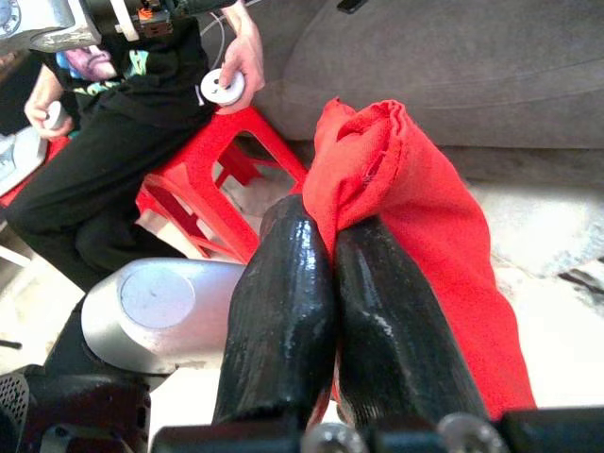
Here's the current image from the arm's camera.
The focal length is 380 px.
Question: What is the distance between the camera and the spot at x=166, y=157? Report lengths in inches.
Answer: 31.7

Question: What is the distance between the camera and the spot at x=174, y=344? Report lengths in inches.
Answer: 11.0

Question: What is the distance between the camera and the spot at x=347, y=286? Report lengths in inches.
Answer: 2.4

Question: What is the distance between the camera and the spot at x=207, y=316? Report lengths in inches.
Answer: 11.5

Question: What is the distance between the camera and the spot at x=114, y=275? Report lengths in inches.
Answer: 11.5

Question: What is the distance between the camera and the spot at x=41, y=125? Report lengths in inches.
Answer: 38.8

